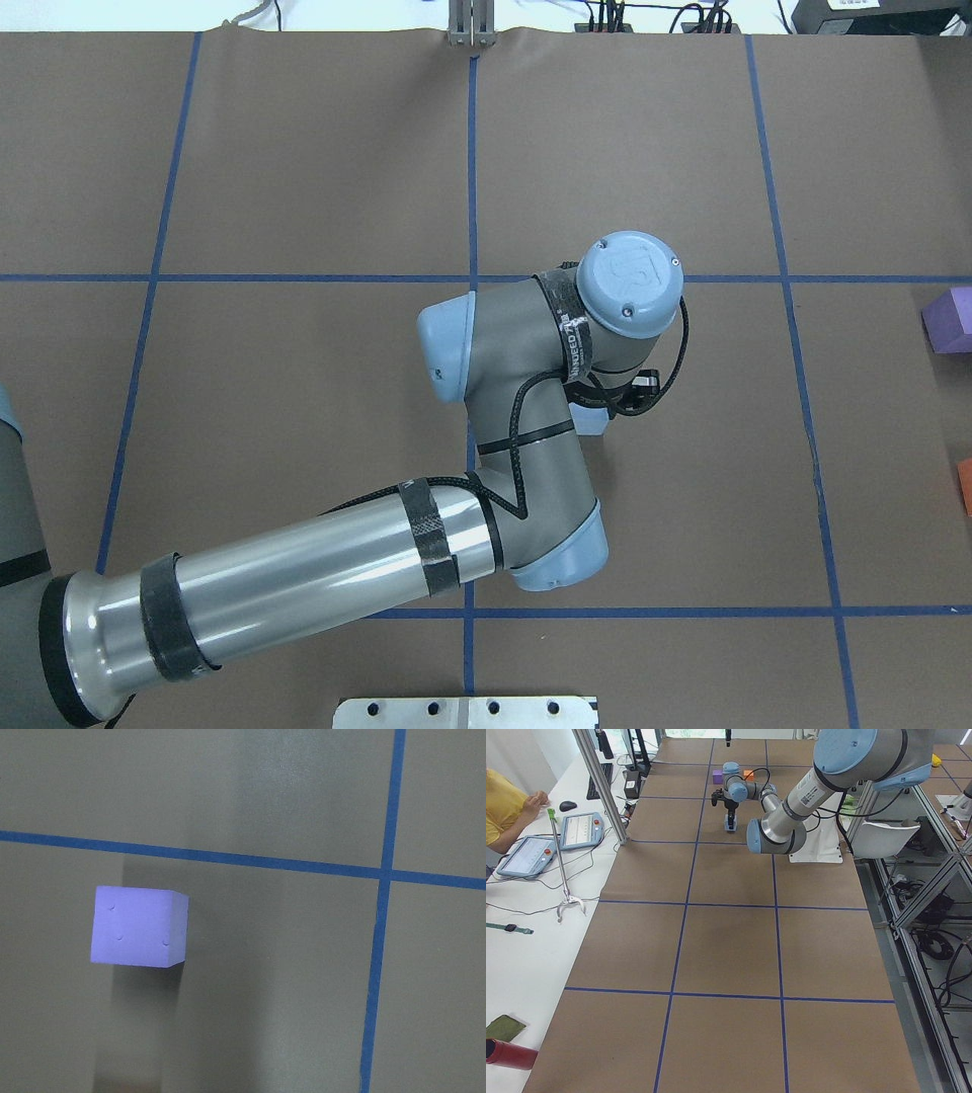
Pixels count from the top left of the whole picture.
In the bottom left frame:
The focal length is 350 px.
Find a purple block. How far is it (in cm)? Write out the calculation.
Position in the image: (139, 926)
Edge pixels: (136, 966), (142, 888)
Size in the image = √((142 − 136)² + (966 − 888)²) = 78 px
Real size ≈ 6.1 cm
Depth = focal length × real size ÷ size in the image = 350 × 6.1 ÷ 78 = 27.4 cm
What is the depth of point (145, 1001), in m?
0.330
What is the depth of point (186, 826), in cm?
33.5
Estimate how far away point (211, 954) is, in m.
0.329
